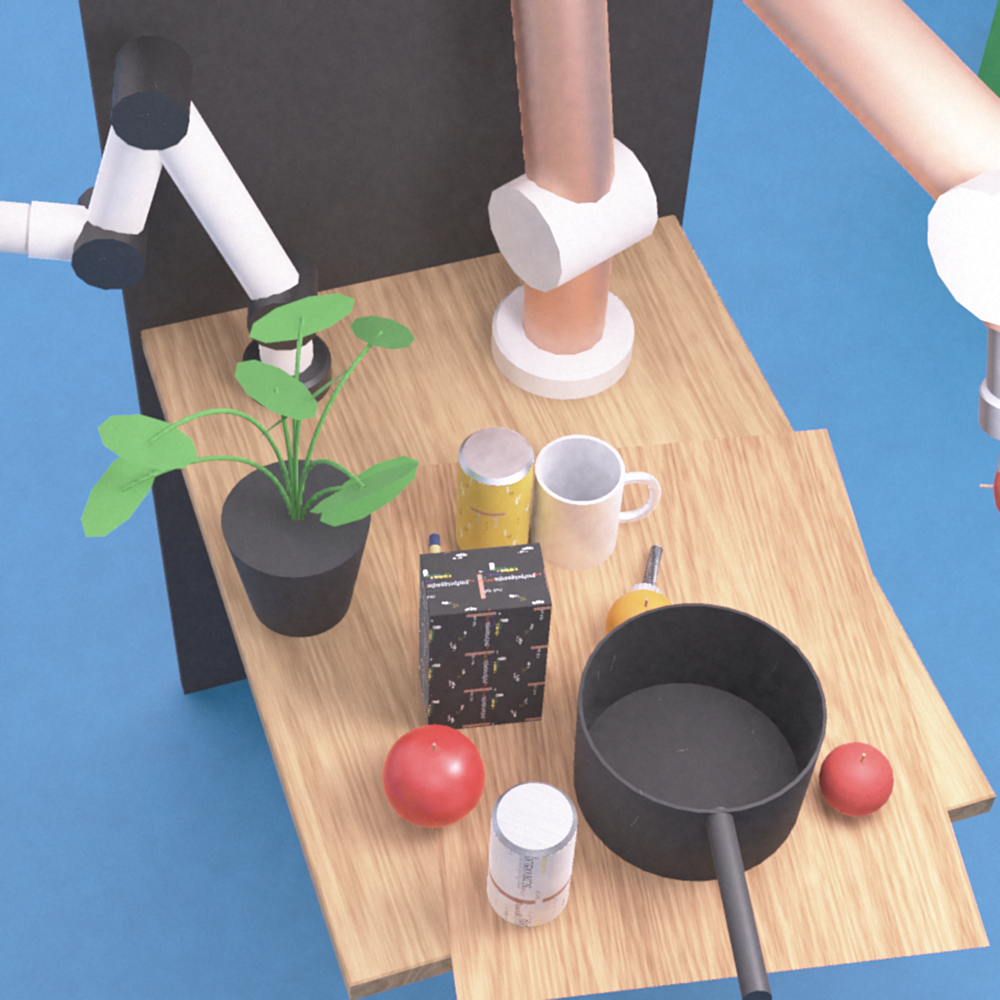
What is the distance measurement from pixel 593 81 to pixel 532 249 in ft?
0.578

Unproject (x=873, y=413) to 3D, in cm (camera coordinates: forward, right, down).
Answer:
(291.7, 51.2, -11.9)

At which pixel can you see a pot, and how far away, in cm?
(699,746), 180.9 cm

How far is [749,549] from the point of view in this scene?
1948 millimetres

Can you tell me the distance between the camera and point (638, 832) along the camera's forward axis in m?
1.695

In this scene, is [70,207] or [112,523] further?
[70,207]

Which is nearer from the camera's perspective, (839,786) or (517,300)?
(839,786)

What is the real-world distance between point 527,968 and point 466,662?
249 millimetres

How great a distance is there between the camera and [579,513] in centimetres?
186.1

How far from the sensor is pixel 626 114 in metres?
2.085

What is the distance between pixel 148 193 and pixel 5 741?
943 mm

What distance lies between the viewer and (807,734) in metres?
1.761

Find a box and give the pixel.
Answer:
(483, 635)

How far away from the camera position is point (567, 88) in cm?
181.4

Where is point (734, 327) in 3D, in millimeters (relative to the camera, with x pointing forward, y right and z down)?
(2122, 234, -172)

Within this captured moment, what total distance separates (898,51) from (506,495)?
0.542 metres

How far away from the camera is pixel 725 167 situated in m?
3.216

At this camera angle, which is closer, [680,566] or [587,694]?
[587,694]

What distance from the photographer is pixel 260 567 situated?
5.821ft
